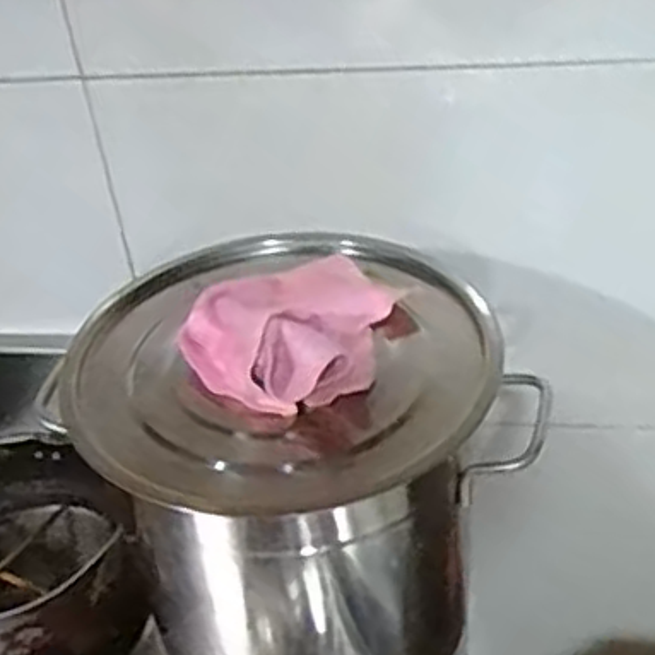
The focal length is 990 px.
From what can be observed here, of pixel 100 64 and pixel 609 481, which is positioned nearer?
pixel 100 64

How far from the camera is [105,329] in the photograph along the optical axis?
75.6 cm

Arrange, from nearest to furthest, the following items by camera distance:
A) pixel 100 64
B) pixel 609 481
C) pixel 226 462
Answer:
pixel 226 462
pixel 100 64
pixel 609 481

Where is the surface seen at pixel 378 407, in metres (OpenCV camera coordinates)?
(0.035, 0.056, 0.679)

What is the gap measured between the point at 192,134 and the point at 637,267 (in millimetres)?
471

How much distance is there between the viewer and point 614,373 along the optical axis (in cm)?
106.8

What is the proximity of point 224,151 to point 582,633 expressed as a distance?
0.770 meters

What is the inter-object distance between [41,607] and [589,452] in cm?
62.9

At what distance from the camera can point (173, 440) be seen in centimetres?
70.2

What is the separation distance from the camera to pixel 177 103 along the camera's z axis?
96.5cm

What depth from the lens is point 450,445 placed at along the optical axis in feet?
2.091

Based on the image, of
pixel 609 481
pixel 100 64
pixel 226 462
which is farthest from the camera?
pixel 609 481

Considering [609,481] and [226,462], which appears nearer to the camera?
[226,462]

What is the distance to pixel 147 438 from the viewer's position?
0.704m

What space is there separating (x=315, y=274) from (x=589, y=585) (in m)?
0.681

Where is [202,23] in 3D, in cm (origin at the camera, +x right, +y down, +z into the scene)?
(-12.3, -29.3, 100.9)

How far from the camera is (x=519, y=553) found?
3.991 ft

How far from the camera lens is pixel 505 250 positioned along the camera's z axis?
1.063 meters

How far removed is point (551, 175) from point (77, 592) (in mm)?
616

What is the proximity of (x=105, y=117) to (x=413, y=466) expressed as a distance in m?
0.487

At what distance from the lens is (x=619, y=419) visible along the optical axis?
1098 millimetres

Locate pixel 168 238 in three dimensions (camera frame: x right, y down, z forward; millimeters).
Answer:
(-161, -87, 1013)
